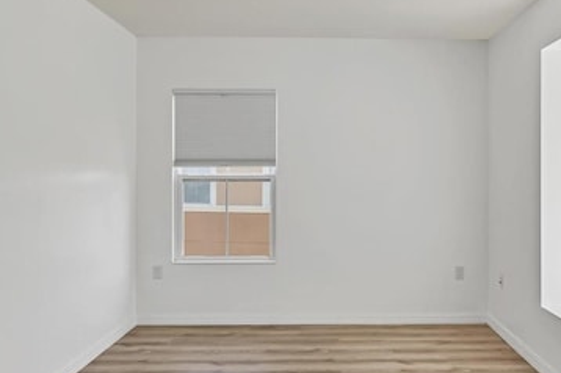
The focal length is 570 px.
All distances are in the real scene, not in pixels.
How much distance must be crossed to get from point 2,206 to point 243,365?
190 centimetres

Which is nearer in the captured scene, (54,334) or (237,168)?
(54,334)

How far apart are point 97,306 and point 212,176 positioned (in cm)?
145

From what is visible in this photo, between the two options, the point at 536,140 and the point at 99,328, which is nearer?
the point at 536,140

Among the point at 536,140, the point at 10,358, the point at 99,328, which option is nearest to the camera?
the point at 10,358

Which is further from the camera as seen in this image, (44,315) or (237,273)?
(237,273)

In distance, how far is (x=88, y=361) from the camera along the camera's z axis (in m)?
4.24

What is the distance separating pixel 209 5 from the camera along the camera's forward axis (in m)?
4.12

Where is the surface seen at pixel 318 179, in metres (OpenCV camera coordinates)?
(0.35, -0.06, 5.10)

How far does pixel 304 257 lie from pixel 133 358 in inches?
64.4

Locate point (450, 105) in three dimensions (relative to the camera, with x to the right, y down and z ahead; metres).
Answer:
(1.54, -0.73, 5.02)

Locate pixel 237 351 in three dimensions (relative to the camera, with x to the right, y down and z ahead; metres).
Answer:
(-0.31, 1.24, 4.39)

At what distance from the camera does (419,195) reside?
16.6ft

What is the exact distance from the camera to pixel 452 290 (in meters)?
5.07

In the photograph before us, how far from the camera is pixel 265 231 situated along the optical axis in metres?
5.31

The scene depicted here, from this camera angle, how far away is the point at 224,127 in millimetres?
5195

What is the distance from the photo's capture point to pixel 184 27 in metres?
4.78

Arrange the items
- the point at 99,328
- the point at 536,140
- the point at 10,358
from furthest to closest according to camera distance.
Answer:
the point at 99,328 > the point at 536,140 > the point at 10,358

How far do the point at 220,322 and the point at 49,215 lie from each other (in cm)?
206

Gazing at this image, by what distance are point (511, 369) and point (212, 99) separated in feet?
10.8

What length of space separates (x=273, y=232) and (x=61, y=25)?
2408 millimetres

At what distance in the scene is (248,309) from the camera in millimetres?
5194

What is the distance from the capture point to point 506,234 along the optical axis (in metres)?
4.48
